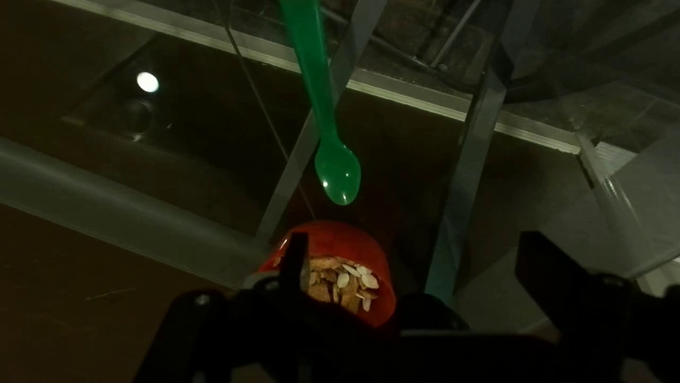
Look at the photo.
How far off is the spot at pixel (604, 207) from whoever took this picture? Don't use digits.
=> twenty-eight centimetres
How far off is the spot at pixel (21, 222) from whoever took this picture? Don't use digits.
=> forty-nine centimetres
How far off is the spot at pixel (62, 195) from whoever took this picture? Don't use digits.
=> thirty-nine centimetres
